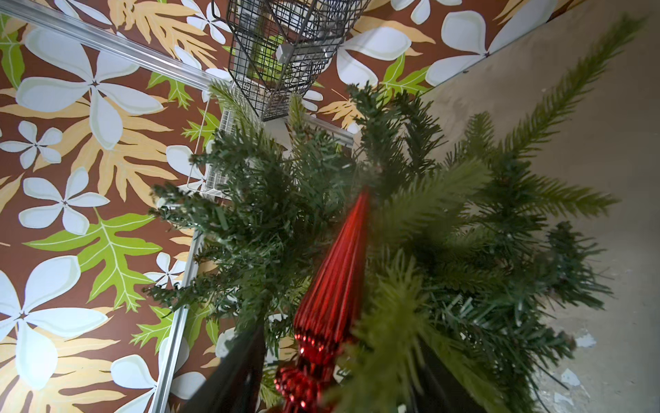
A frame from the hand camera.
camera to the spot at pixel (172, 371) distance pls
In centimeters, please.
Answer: Around 58.4 cm.
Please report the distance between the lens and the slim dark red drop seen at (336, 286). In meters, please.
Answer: Around 0.101 m.
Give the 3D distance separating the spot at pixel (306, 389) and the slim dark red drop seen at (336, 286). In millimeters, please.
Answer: Around 36 mm.
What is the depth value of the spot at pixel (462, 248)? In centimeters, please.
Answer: Around 18.7 cm.
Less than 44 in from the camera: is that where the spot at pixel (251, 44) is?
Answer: Yes.
